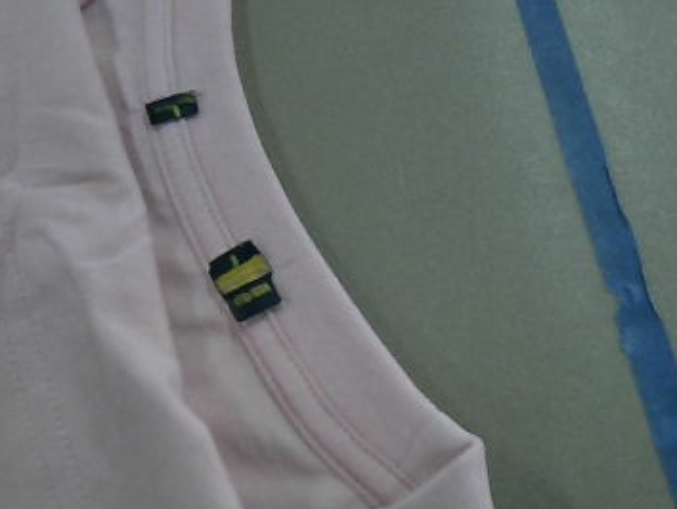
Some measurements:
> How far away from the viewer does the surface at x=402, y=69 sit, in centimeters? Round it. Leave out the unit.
22
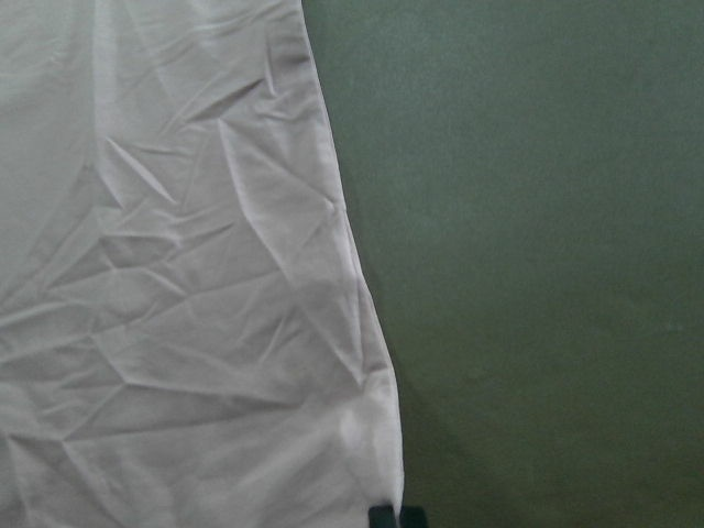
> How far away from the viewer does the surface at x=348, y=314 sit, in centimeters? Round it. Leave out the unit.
20
